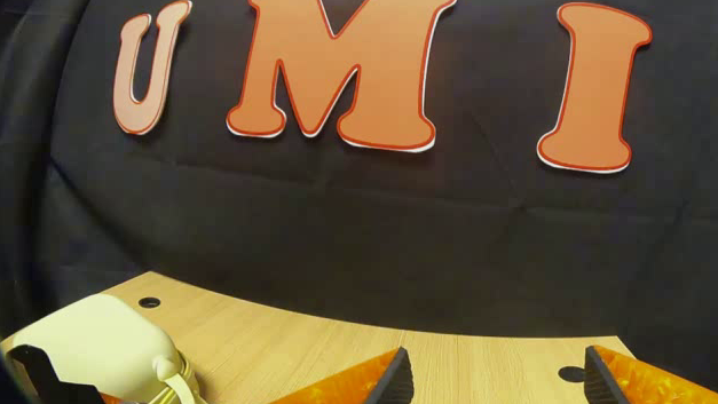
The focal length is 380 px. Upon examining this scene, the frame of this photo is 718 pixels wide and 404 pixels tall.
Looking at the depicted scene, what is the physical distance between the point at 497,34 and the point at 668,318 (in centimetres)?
66.2

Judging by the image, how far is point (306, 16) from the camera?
525mm

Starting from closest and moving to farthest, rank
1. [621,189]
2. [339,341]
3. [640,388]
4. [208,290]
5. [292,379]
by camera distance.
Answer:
[640,388], [621,189], [292,379], [339,341], [208,290]

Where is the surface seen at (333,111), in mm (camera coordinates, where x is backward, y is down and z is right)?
(-543, -150, -44)

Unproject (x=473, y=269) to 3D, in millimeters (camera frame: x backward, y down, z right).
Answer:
(-567, 126, 180)

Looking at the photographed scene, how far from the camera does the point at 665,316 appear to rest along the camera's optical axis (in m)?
0.483

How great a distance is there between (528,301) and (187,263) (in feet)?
2.285

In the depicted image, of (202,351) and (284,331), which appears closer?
(202,351)

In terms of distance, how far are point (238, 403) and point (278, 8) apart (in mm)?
680

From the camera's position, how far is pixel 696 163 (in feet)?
1.324

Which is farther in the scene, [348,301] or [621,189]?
[348,301]

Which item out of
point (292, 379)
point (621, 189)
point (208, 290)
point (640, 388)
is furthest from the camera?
point (208, 290)

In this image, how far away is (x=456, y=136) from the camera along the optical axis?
0.504 metres

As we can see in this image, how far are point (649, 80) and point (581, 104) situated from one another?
0.133 meters

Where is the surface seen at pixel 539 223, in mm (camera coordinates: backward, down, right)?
(-509, 40, 271)

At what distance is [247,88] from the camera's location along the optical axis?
58.0 cm

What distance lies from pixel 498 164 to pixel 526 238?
14.2 cm

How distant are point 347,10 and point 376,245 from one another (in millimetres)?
423

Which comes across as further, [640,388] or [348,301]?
[348,301]

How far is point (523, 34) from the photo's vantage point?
1.456ft

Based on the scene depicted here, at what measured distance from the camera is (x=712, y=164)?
392 mm

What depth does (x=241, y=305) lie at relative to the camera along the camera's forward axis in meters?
0.738

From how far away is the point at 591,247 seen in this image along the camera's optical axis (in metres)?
0.498
